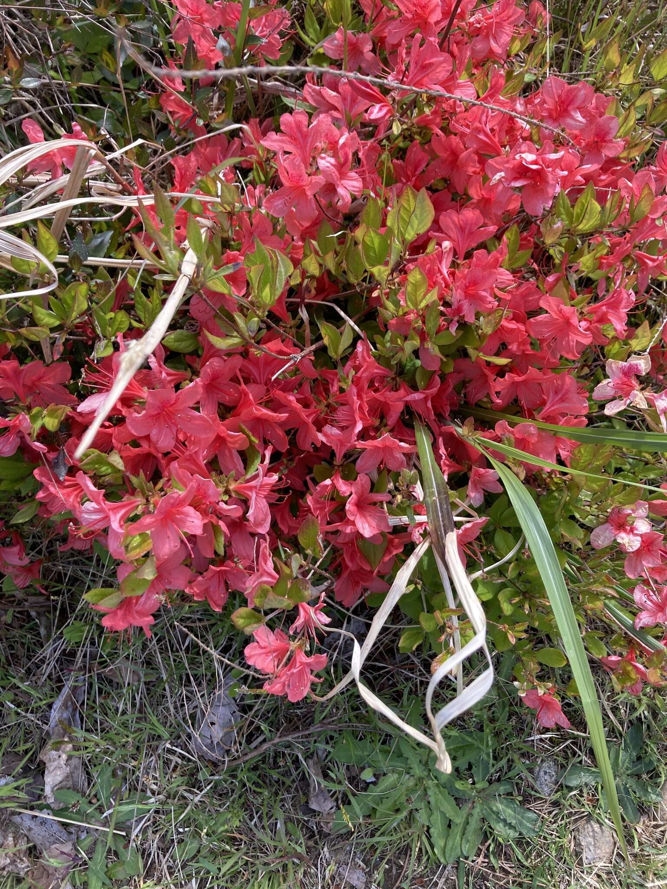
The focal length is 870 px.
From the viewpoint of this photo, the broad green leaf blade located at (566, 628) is 0.536 meters away.
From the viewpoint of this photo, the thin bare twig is 0.495 meters away.
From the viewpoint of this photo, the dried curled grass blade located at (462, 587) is 0.523 meters away.
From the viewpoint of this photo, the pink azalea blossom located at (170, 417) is 0.521 meters away.
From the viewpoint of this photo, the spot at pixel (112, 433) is 0.539 meters away.
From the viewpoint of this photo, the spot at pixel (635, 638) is 0.646 meters away.
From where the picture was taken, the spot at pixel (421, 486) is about 0.595 meters away.
